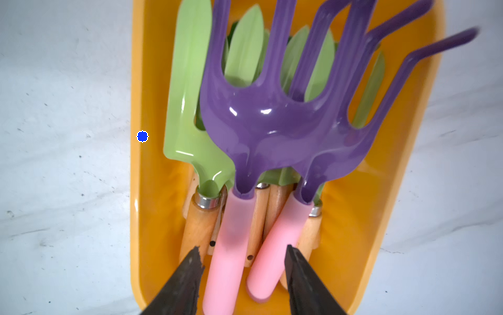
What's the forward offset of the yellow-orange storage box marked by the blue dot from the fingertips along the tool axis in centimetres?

Approximately 2.4 centimeters.

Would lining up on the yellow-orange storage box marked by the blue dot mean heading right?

No.

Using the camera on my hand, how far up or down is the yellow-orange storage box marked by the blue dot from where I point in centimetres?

Up: 5.6 centimeters.

